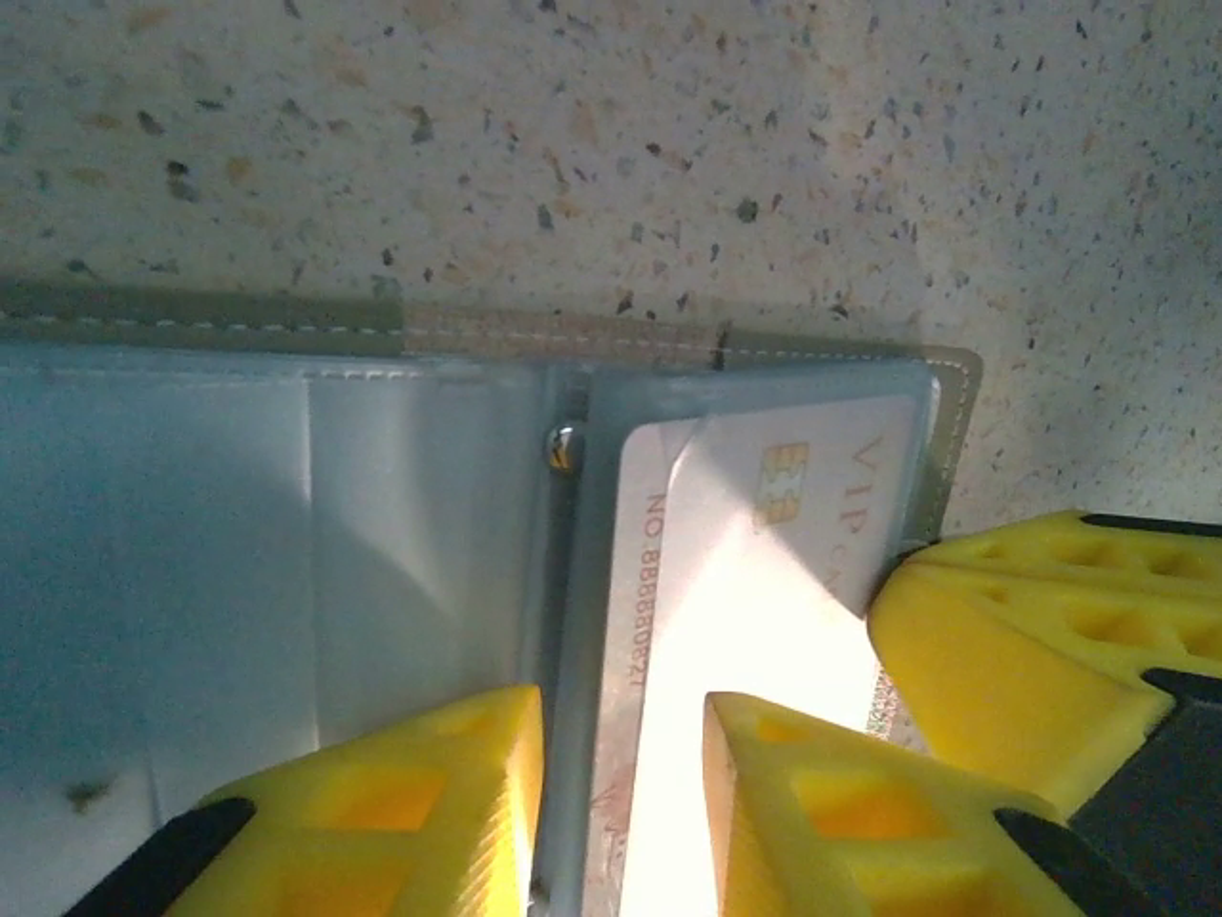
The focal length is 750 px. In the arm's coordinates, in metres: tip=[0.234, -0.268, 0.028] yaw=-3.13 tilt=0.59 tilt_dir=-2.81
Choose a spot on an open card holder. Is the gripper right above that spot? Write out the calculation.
Open card holder: pixel (191, 535)
Where the gripper would land: (607, 716)
Offset right in the picture ≈ -0.043 m
Offset up in the picture ≈ 0.032 m
Picture right, in the arm's axes = (cos(yaw), sin(yaw)) = (cos(-3.13), sin(-3.13)) = (-1.000, -0.012)
Picture up, in the arm's axes = (-sin(yaw), cos(yaw)) = (0.012, -1.000)
Move = offset right × picture right + offset up × picture up = -0.043 × (-1.000, -0.012) + 0.032 × (0.012, -1.000) = (0.043, -0.031) m
Goal = tip + move = (0.234, -0.268) + (0.043, -0.031) = (0.277, -0.299) m
Length of the move = √(0.043² + (-0.031)²) = 0.053 m
Lined up (within 0.02 m)? 0.053 ≥ 0.02, so no
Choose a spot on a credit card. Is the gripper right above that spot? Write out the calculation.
Credit card: pixel (745, 593)
Where the gripper would land: (607, 716)
Offset right in the picture ≈ 0.022 m
Offset up in the picture ≈ 0.012 m
Picture right, in the arm's axes = (cos(yaw), sin(yaw)) = (cos(-3.13), sin(-3.13)) = (-1.000, -0.012)
Picture up, in the arm's axes = (-sin(yaw), cos(yaw)) = (0.012, -1.000)
Move = offset right × picture right + offset up × picture up = 0.022 × (-1.000, -0.012) + 0.012 × (0.012, -1.000) = (-0.022, -0.012) m
Goal = tip + move = (0.234, -0.268) + (-0.022, -0.012) = (0.212, -0.280) m
Length of the move = √((-0.022)² + (-0.012)²) = 0.025 m
Lined up (within 0.02 m)? 0.025 ≥ 0.02, so no
